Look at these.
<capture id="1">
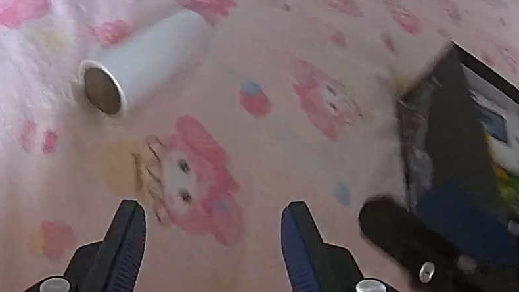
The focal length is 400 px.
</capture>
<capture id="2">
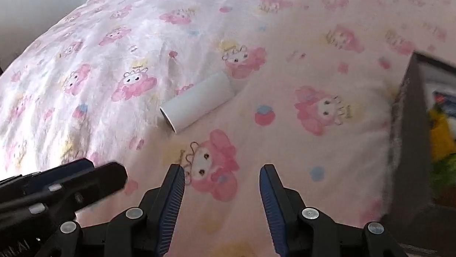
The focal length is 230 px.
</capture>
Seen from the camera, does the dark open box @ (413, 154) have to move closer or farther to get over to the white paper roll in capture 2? farther
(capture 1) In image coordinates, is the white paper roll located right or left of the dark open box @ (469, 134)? left
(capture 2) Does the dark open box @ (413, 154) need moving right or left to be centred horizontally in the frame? left
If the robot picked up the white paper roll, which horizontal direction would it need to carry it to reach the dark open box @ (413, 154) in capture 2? right
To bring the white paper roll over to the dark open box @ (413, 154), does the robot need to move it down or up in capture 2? down
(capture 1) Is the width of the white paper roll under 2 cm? no
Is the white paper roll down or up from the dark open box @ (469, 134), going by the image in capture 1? up
